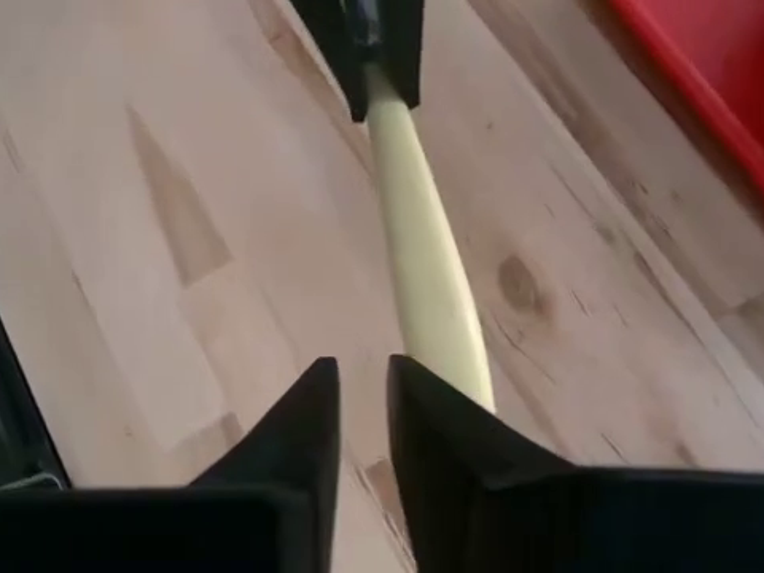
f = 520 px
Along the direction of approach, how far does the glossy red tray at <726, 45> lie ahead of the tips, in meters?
0.184

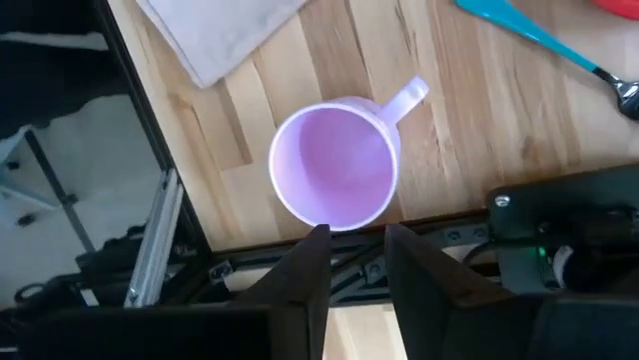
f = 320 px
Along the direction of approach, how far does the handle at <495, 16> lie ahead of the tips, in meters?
0.166

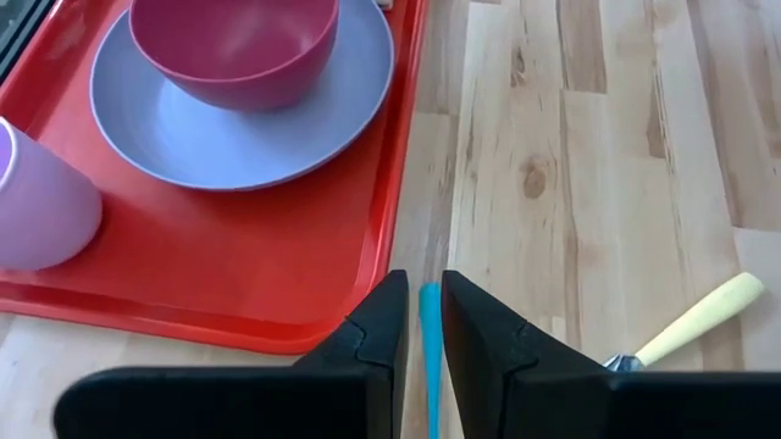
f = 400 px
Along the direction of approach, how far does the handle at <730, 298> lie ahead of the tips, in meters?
0.144

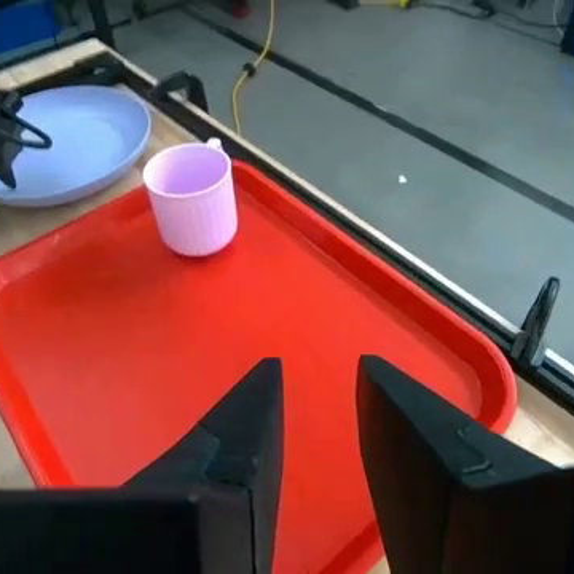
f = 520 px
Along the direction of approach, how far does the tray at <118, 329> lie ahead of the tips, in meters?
0.353

